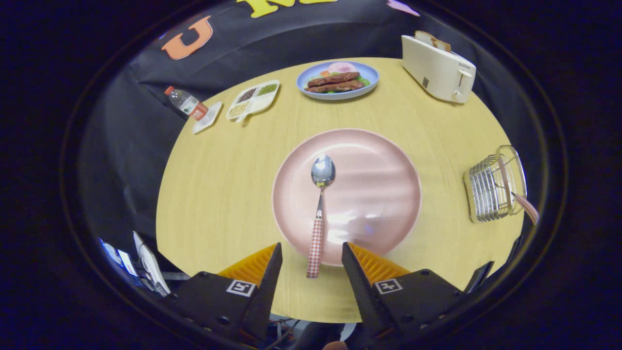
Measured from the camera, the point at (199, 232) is 10 inches away.
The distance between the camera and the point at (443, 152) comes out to 8 inches.
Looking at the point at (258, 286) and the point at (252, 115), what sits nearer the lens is the point at (258, 286).
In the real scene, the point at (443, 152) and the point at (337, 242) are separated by 10 inches, point to point.
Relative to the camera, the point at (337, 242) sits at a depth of 8 inches.
